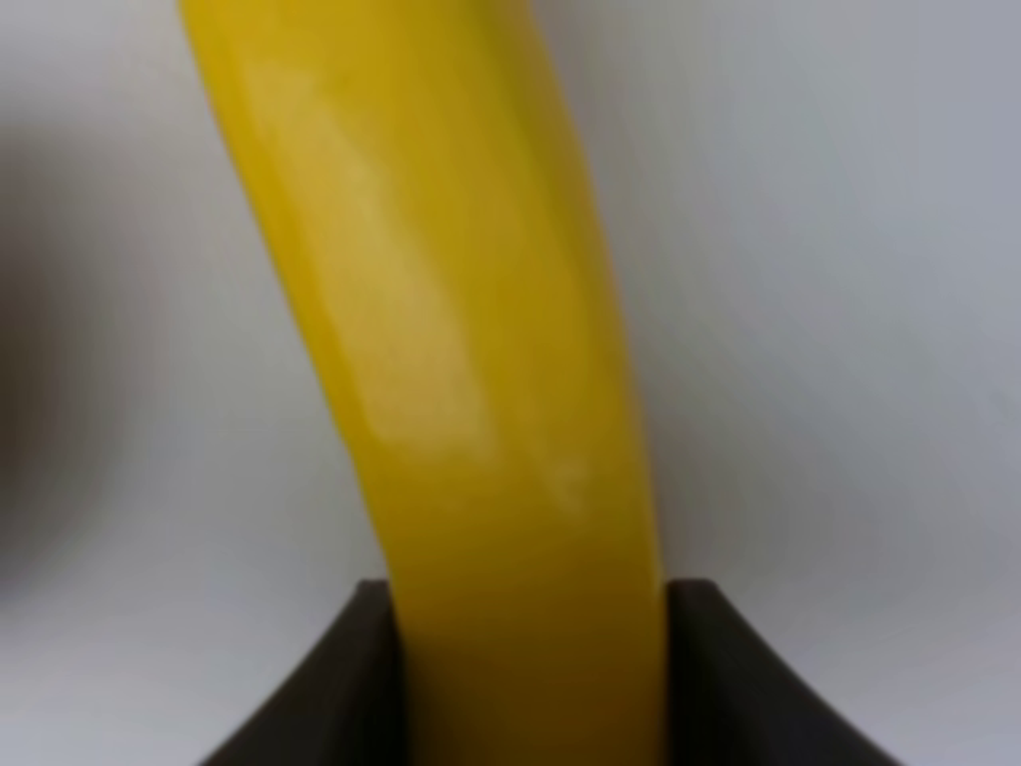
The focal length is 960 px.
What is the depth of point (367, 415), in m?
0.091
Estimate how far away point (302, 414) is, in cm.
13.1
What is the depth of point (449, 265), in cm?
8.5
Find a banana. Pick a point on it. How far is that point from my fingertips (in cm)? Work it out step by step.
Where the fingertips would meet: at (547, 635), depth ~ 12.0 cm
Banana: at (480, 366), depth ~ 8.7 cm
Forward = object depth - fingertip depth = 8.7 - 12.0 = -3.3 cm
Right of the fingertips ~ -0.7 cm
Down from the fingertips ~ -3.3 cm
Straight-line distance = sqrt(forward**2 + right**2 + down**2) = sqrt((-3.3)**2 + (-0.7)**2 + (-3.3)**2) = 4.7 cm
